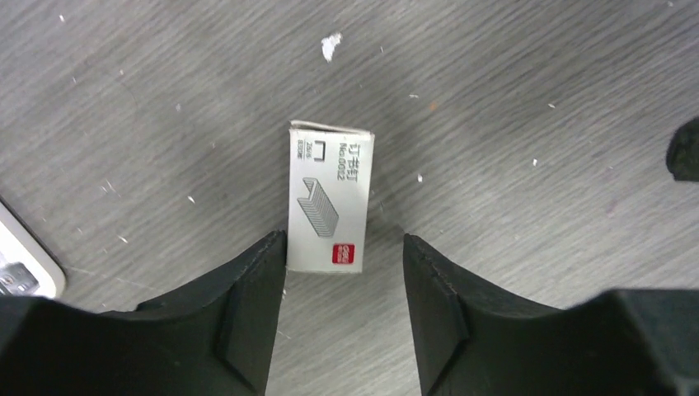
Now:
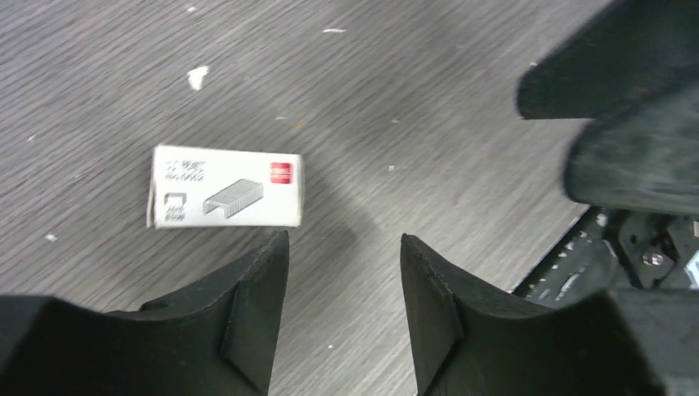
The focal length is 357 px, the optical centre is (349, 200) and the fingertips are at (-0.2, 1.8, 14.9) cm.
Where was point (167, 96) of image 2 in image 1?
[298, 67]
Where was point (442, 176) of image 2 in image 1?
[599, 178]
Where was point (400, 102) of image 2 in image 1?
[564, 81]
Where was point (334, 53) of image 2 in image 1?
[490, 16]
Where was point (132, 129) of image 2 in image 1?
[263, 100]
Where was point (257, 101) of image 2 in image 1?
[391, 74]
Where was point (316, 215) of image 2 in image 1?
[437, 206]
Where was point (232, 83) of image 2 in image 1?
[365, 54]
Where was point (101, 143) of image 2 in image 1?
[235, 113]
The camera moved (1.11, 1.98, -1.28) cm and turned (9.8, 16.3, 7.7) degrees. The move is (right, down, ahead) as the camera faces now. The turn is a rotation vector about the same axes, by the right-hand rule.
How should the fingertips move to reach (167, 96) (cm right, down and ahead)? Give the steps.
Match in image 1: (298, 67)
Lens distortion: small
Without the rotation = (298, 67) rotated by (-9.8, -16.3, -7.7) degrees = (177, 140)
Parallax in y = 140 − 96 = 44 px
Pixels from centre = 140 − 200 = -60 px
Depth = (focal length × move down − pixels from centre × move ahead) / parallax = (357 × 1.98 − (-60) × (-1.28)) / 44 = (706.86 − 76.8) / 44 = 630.06 / 44 = 14.3 cm
Right of the camera = (x − centre x) × depth / focal length = (167 − 349) × 14.3 / 357 = -7.3 cm
Down from the camera = (y − centre y) × depth / focal length = (96 − 200) × 14.3 / 357 = -4.2 cm
From the fingertips = (right, down, depth) − fingertips = (-7.3, -4.2, 14.3) − (-0.2, 1.8, 14.9) = (-7.1, -6.0, -0.6) cm
Is that point where the fingertips would close? no
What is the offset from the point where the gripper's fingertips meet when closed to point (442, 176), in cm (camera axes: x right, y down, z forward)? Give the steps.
Match in image 1: (599, 178)
Lens distortion: small
Without the rotation = (599, 178) rotated by (-9.8, -16.3, -7.7) degrees = (469, 216)
Parallax in y = 216 − 176 = 40 px
Pixels from centre = 216 − 200 = 16 px
Depth = (focal length × move down − pixels from centre × move ahead) / parallax = (357 × 1.98 − 16 × (-1.28)) / 40 = (706.86 − (-20.48)) / 40 = 727.34 / 40 = 18.2 cm
Right of the camera = (x − centre x) × depth / focal length = (442 − 349) × 18.2 / 357 = 4.7 cm
Down from the camera = (y − centre y) × depth / focal length = (176 − 200) × 18.2 / 357 = -1.2 cm
From the fingertips = (right, down, depth) − fingertips = (4.7, -1.2, 18.2) − (-0.2, 1.8, 14.9) = (4.9, -3.0, 3.3) cm
Is that point where the fingertips would close? no
